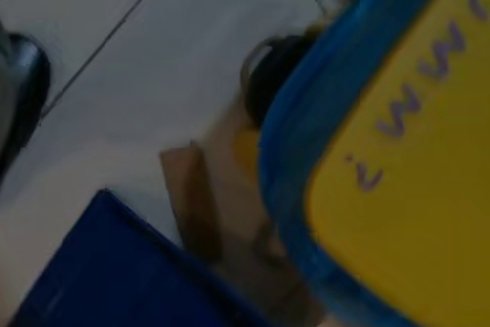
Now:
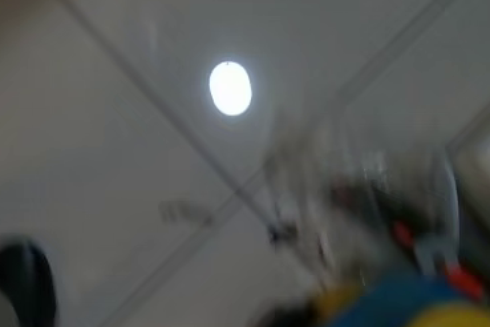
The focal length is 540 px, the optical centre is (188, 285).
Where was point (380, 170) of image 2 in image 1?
out of view
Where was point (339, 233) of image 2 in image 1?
out of view
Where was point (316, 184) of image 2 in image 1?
out of view
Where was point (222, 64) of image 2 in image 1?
out of view
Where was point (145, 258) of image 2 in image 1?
out of view
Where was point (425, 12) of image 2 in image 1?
out of view
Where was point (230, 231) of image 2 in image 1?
out of view
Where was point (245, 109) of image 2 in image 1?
out of view
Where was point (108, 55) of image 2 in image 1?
out of view
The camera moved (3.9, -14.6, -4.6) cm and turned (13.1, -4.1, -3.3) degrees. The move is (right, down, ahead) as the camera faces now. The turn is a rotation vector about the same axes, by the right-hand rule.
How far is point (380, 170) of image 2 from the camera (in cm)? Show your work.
Match in image 1: out of view, so can't triangulate
Estimated depth ≈ 65.1 cm
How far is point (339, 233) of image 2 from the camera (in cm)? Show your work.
Match in image 1: out of view, so can't triangulate
Estimated depth ≈ 65.3 cm
